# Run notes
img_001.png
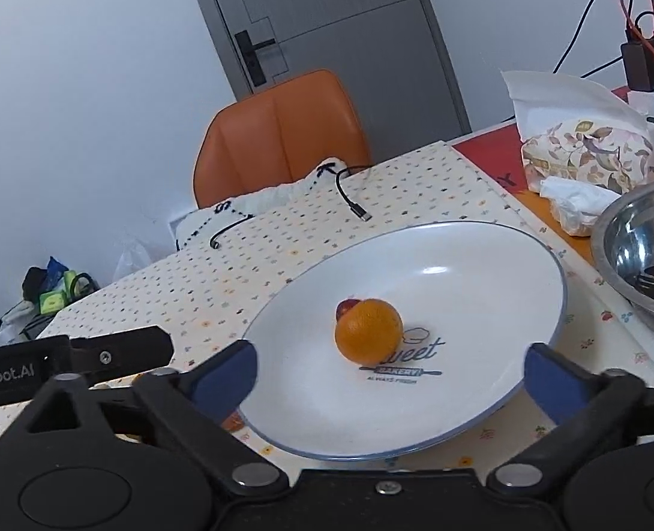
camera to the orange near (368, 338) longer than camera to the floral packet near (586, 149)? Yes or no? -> No.
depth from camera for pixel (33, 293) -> 1807 mm.
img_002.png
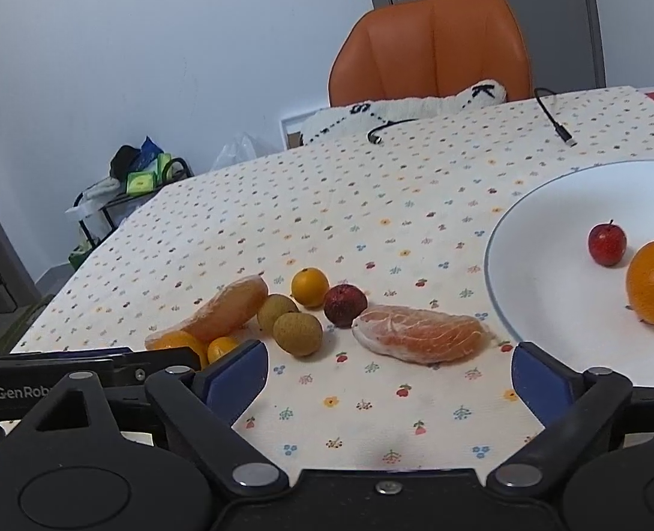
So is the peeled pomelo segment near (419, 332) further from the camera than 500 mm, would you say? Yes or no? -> No.
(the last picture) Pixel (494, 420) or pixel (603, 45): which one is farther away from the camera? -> Pixel (603, 45).
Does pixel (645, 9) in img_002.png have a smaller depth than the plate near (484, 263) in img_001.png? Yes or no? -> No.
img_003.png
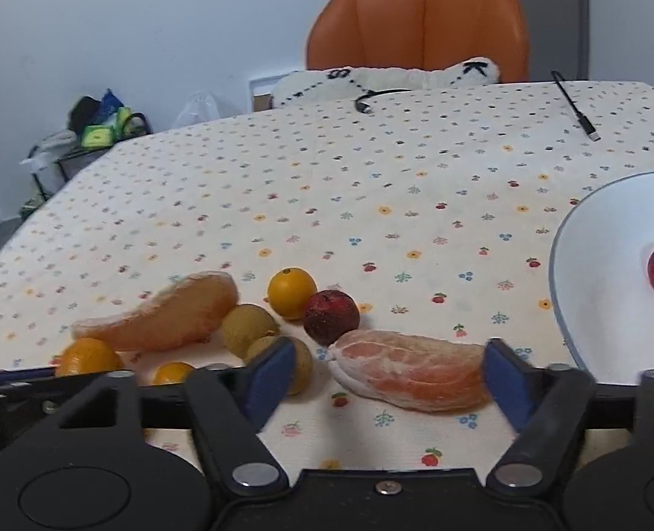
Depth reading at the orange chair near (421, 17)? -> 812 mm.
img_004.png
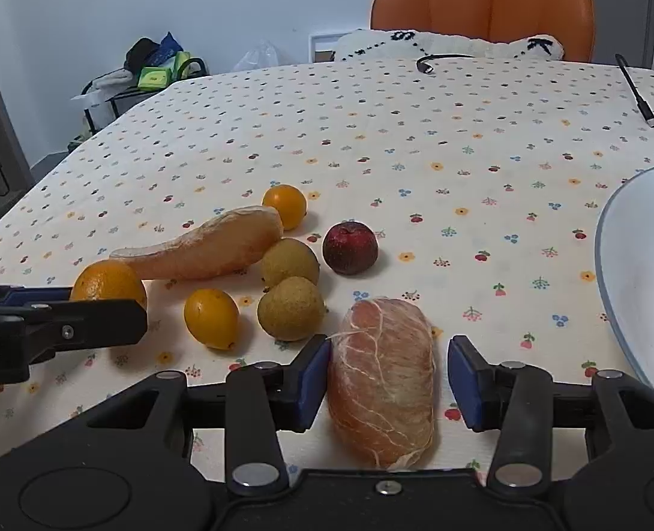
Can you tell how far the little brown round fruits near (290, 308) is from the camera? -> 178 mm.
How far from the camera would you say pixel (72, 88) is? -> 2027 mm.
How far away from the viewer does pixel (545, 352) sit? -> 159 mm.
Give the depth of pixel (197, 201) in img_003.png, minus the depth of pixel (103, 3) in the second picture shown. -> -1241 mm.
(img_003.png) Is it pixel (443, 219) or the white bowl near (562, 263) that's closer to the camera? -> The white bowl near (562, 263).
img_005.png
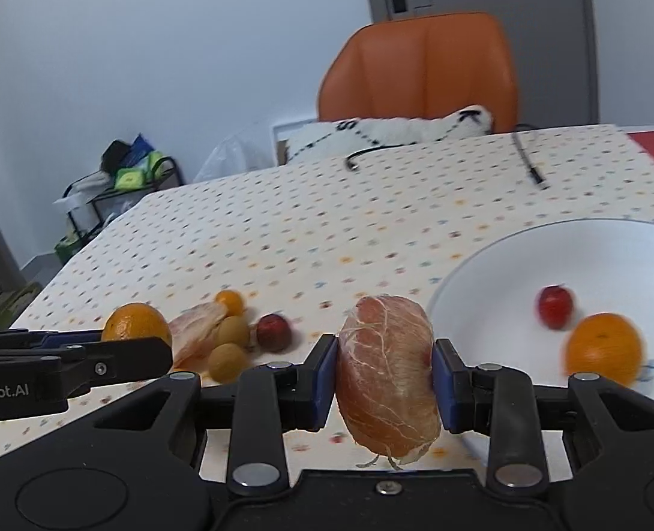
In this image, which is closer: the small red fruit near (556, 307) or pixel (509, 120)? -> The small red fruit near (556, 307).
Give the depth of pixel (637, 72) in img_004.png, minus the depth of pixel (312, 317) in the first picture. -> 66 mm.
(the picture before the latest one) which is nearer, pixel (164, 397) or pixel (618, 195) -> Pixel (164, 397).
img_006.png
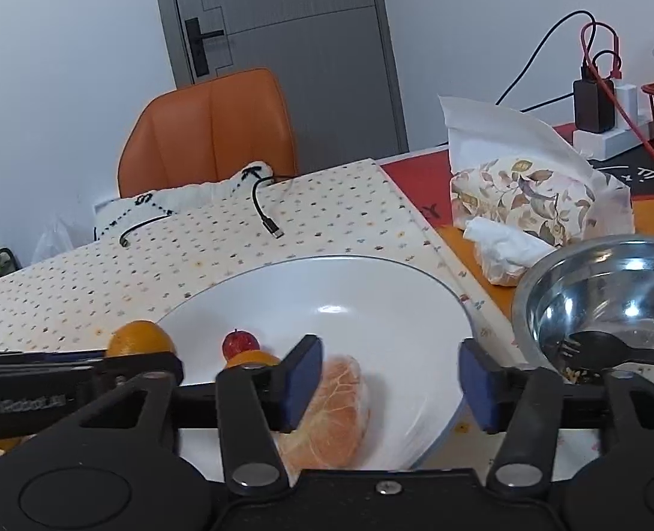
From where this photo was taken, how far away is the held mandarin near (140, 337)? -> 201 mm.
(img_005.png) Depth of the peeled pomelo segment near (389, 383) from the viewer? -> 120 mm.
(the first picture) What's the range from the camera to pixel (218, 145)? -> 1078 mm.
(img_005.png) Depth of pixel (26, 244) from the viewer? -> 2418 mm.
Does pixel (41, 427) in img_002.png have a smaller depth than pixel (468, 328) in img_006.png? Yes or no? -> Yes.
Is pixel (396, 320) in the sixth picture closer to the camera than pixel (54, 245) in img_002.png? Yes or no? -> Yes.
